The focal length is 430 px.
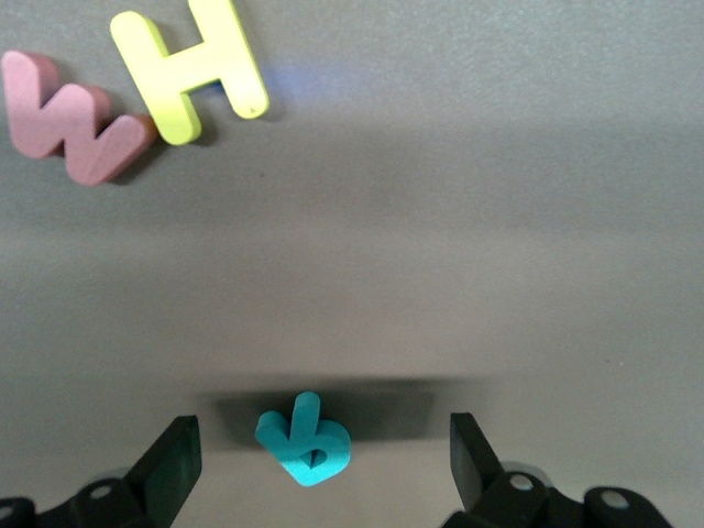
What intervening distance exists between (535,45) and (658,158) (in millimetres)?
52

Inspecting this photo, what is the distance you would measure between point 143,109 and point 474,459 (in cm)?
13.4

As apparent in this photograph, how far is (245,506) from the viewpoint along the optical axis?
0.571ft

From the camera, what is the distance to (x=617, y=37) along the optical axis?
0.113 metres

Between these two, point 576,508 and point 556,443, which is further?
point 556,443

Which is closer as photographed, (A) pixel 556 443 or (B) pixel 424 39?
(B) pixel 424 39

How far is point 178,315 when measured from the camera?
0.456 feet

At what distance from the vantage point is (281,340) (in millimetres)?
144

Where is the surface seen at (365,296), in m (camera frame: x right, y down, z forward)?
(0.004, 0.010, 0.139)

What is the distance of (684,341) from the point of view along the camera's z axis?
15.1 centimetres

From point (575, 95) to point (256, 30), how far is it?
0.088 metres

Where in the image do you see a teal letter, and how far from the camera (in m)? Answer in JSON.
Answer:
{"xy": [304, 441], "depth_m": 0.150}

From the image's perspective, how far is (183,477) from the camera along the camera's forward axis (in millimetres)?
134

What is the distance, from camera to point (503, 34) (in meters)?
0.111

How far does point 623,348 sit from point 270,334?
0.125 m

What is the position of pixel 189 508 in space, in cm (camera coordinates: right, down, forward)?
(-6.8, 10.0, 17.3)

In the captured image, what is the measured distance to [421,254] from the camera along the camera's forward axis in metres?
0.134

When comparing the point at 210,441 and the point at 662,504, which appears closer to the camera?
the point at 210,441
